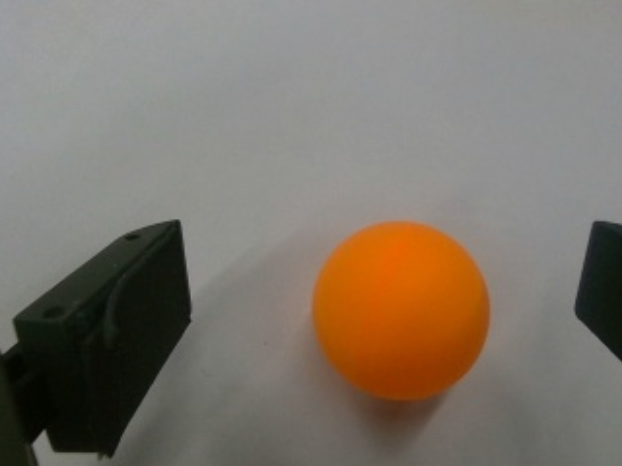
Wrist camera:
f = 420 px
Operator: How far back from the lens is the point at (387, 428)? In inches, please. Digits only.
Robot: 4.2
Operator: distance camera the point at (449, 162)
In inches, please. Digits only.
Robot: 5.7
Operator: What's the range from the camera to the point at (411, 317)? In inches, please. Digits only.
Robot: 3.4
